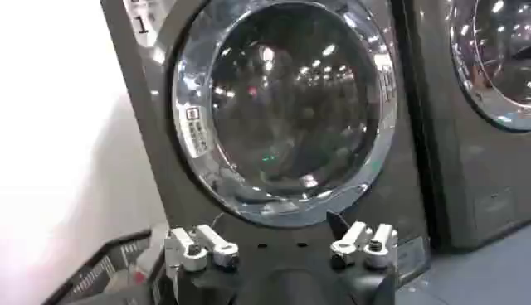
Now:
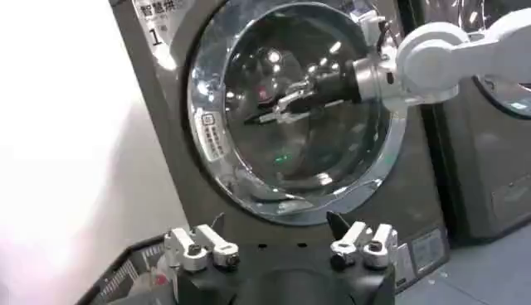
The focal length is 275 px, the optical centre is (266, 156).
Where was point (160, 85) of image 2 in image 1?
[145, 76]
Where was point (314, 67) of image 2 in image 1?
[307, 68]
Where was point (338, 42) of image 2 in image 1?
[332, 45]
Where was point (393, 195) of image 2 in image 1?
[378, 201]
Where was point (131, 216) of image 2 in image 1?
[112, 211]
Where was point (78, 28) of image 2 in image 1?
[65, 13]
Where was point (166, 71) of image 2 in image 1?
[151, 61]
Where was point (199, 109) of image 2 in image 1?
[184, 103]
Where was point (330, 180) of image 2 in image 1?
[316, 183]
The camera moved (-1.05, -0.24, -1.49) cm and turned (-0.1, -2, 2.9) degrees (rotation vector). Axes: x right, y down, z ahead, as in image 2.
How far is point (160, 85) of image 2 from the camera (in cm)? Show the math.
In image 1: (145, 76)
Lens distortion: small
With the camera's turn undone = (145, 76) rotated by (0.1, 2, -2.9) degrees = (152, 83)
Shift in x = 152 - 160 = -8 px, too small to triangulate
Depth by eye ≈ 56.1 cm
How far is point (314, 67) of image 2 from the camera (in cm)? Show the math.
In image 1: (307, 68)
Lens distortion: small
With the camera's turn undone = (307, 68) rotated by (0.1, 2, -2.9) degrees = (312, 65)
Shift in x = 312 - 314 = -2 px, too small to triangulate
Depth by eye ≈ 66.0 cm
